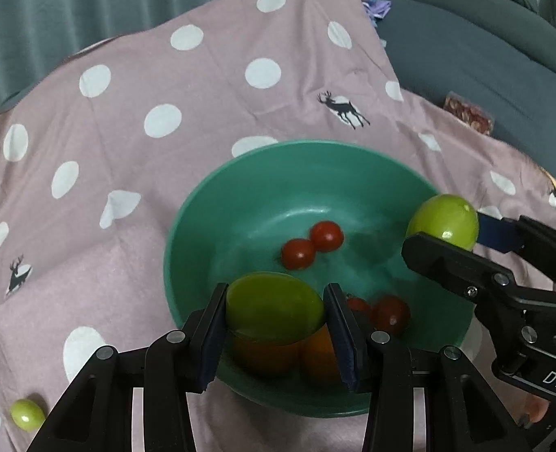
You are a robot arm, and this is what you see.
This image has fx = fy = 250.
<question>From where the camera is, is the pink spotted cloth located at (128,81) the more distant one compared to the green fruit located at (274,308)? True or false?</question>
<answer>True</answer>
<question>How far off is the green fruit located at (274,308) from the pink spotted cloth located at (128,81)? Round it. Spell it out.</question>
<answer>Forty-eight centimetres</answer>
<question>What's the straight distance from the teal bowl located at (217,206) over to pixel (381,196)? Round it. Spell it out.</question>
<answer>Fifteen centimetres</answer>
<question>how far is pixel (330,357) from pixel (86,287) in real life
Round it. Spell it out.</question>
<answer>Twenty-two centimetres</answer>
<question>Camera-to-teal bowl located at (217,206) range? Round it. Spell it out.</question>
<answer>Nineteen centimetres</answer>
<question>Compute the norm of the vector from pixel (239,65) to pixel (161,261). Round it. Spell it out.</question>
<answer>Thirty-nine centimetres</answer>
